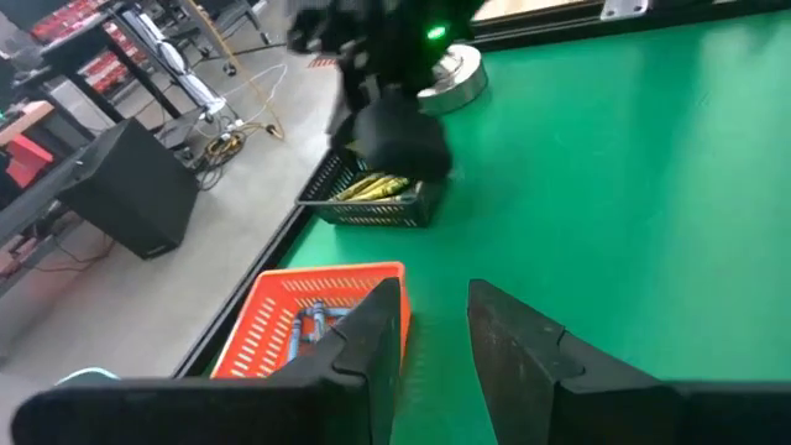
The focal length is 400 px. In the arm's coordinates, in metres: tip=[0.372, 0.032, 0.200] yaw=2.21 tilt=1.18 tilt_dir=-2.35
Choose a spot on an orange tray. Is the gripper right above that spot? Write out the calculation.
Orange tray: at (287, 291)
Spot straight below the gripper: below the picture
Offset right in the picture: about -0.189 m
Offset up in the picture: about 0.168 m
Picture right, in the arm's axes = (cos(yaw), sin(yaw)) = (cos(2.21), sin(2.21)) = (-0.597, 0.803)
Picture up, in the arm's axes = (-sin(yaw), cos(yaw)) = (-0.803, -0.597)
Move = offset right * picture right + offset up * picture up = -0.189 * (-0.597, 0.803) + 0.168 * (-0.803, -0.597) = (-0.022, -0.252) m
Target = tip + move = (0.372, 0.032) + (-0.022, -0.252) = (0.350, -0.220) m
Length of the move = sqrt((-0.022)^2 + (-0.252)^2) = 0.253 m
Lined up (within 0.02 m)? 0.253 >= 0.02, so no
